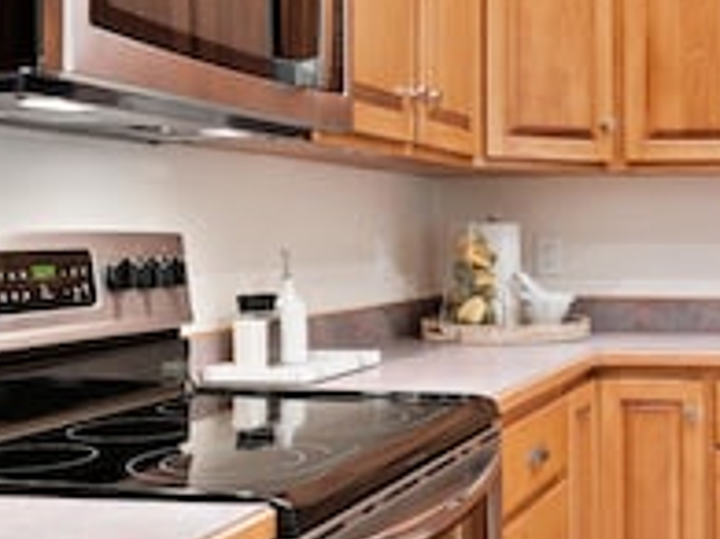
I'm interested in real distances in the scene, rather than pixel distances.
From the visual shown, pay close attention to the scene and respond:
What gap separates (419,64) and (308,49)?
725 millimetres

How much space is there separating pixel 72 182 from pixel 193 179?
1.11 ft

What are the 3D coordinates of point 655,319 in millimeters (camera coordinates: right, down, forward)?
(841, 146, 3384)

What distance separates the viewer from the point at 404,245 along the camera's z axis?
336 cm

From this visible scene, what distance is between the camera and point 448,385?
224 cm

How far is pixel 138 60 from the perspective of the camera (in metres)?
1.54

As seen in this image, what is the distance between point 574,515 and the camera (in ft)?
8.93

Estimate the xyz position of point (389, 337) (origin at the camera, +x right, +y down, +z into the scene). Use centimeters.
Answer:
(9, 17, 317)

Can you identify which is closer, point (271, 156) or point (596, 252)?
point (271, 156)

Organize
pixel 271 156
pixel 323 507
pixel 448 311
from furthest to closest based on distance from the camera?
pixel 448 311
pixel 271 156
pixel 323 507

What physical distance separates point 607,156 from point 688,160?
0.70 feet

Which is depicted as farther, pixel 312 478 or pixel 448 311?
pixel 448 311

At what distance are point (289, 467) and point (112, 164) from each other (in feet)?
2.81

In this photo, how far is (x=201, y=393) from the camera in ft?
7.33

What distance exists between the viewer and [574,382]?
106 inches

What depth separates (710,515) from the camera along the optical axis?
9.17 ft

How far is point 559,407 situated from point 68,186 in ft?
3.57

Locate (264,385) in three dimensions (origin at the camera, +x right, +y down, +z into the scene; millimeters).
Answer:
(-155, 205, 2256)

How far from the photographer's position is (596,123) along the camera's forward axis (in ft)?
10.1

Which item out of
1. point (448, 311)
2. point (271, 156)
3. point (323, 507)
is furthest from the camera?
point (448, 311)

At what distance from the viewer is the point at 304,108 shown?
1965mm

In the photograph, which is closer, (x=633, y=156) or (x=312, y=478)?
(x=312, y=478)

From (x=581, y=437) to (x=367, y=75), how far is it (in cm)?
99
